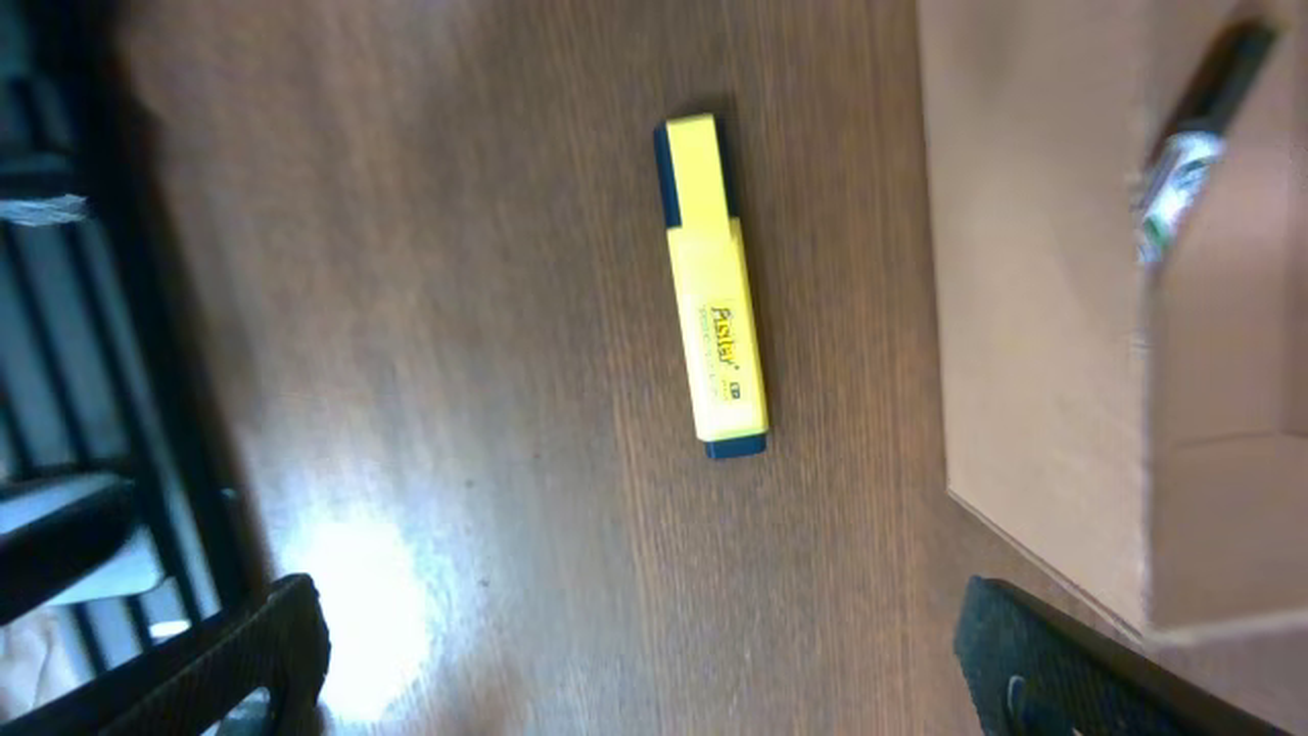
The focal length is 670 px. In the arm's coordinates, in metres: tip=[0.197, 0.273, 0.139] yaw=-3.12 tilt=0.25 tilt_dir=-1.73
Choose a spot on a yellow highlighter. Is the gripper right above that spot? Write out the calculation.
Yellow highlighter: at (702, 215)
Going straight down, the gripper lands at: (632, 385)
Offset right in the picture ≈ 0.023 m
Offset up in the picture ≈ 0.060 m
Picture right, in the arm's axes = (cos(yaw), sin(yaw)) = (cos(-3.12), sin(-3.12)) = (-1.000, -0.022)
Picture up, in the arm's axes = (-sin(yaw), cos(yaw)) = (0.022, -1.000)
Move = offset right · picture right + offset up · picture up = 0.023 · (-1.000, -0.022) + 0.060 · (0.022, -1.000) = (-0.022, -0.061) m
Target = tip + move = (0.197, 0.273) + (-0.022, -0.061) = (0.175, 0.212) m
Length of the move = √((-0.022)² + (-0.061)²) = 0.065 m
Lined up (within 0.02 m)? 0.065 ≥ 0.02, so no
